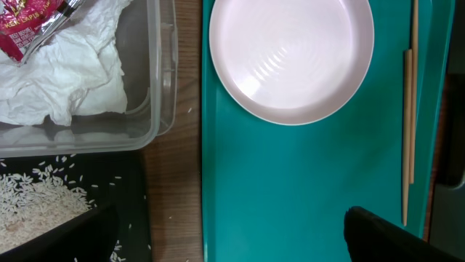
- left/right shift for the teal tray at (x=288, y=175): 7.0 cm right
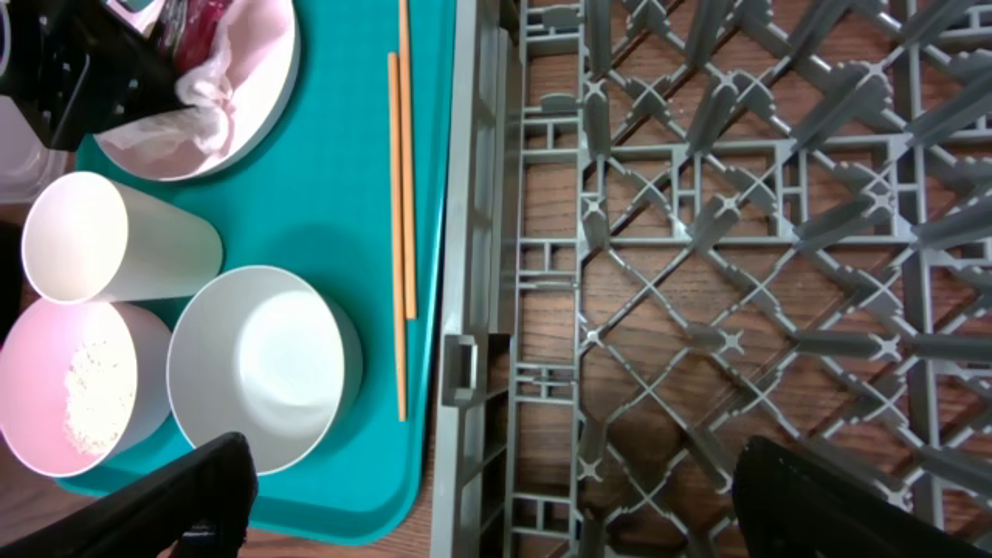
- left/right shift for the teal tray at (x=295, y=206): 13.8 cm left
